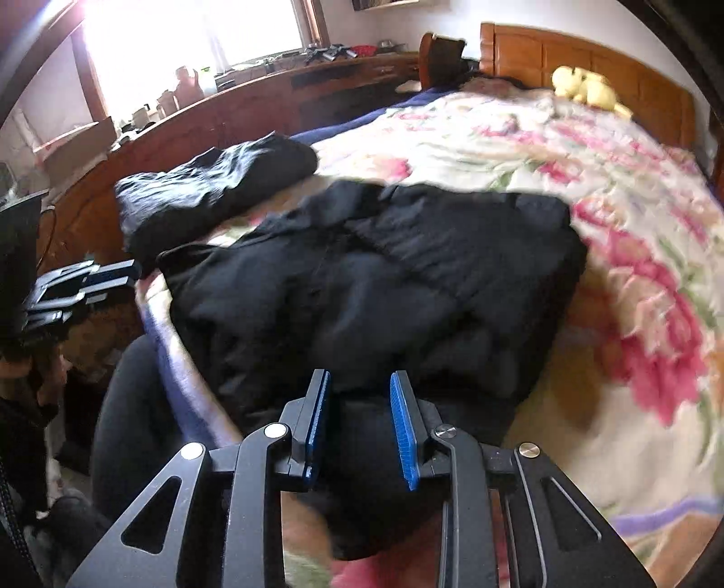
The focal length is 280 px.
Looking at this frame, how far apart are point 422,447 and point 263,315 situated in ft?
0.35

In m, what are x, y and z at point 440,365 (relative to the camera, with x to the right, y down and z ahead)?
(0.038, 0.029, 0.128)

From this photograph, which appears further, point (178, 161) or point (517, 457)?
point (178, 161)

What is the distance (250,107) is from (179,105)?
1.270 feet

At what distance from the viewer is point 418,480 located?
6.3cm

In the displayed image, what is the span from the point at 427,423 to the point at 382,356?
0.05 metres

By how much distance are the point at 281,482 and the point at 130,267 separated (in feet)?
0.69

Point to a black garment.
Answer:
[385, 281]

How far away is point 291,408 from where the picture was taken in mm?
89

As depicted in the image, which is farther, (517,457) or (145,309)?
(145,309)

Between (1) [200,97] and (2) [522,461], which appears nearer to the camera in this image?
(2) [522,461]

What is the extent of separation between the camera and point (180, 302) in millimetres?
148

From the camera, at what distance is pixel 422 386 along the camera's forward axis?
0.423 feet

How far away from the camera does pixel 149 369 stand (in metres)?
0.15

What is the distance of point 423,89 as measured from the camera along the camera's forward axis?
40.33 inches

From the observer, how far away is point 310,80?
100.4 cm

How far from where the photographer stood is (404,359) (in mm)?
132

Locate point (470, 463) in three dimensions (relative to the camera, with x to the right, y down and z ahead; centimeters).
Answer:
(2.8, 4.0, 5.9)
